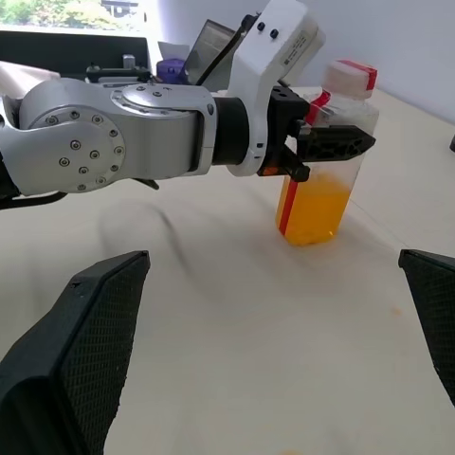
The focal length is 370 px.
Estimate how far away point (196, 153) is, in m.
0.253
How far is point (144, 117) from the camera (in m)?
0.219
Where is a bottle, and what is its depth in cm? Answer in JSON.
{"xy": [311, 209], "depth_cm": 33.3}
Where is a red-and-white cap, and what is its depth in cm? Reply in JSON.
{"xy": [351, 80], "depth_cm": 26.6}
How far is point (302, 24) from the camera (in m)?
0.217
